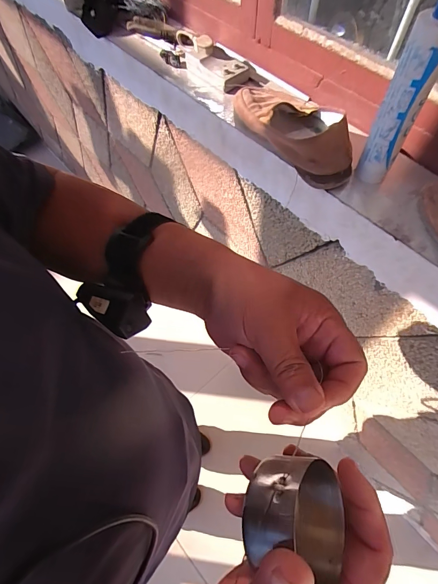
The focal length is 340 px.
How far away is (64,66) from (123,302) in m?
1.10

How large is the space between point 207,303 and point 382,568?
7.35 inches

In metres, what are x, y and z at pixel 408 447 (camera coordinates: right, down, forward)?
(0.449, 0.368, 0.799)

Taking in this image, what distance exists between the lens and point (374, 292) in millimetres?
558

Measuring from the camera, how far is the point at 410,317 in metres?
0.53

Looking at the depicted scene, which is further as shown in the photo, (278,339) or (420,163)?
(420,163)

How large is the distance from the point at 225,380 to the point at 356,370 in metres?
1.15

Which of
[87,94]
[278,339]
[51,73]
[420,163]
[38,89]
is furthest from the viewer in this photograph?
[38,89]

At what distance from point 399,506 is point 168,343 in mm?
971

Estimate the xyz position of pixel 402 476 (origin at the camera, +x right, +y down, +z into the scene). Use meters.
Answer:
(0.512, 0.514, 0.943)

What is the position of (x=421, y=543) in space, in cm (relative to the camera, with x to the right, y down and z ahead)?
(64.0, 79.4, 106.6)

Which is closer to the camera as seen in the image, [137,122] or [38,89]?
[137,122]

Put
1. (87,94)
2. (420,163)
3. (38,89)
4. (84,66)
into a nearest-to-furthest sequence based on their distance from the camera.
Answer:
(420,163)
(84,66)
(87,94)
(38,89)

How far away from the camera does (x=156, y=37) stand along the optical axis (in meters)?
0.71

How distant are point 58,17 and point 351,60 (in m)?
0.76

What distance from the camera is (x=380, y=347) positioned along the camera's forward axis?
0.65 meters

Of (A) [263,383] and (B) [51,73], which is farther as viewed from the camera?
(B) [51,73]

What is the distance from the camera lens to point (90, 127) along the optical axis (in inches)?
46.45

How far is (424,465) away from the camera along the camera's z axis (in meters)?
0.80

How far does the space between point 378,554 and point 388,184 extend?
477 mm

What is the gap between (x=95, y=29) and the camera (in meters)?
0.76

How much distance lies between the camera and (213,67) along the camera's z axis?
0.62 metres

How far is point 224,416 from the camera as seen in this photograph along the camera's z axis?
1.26 m
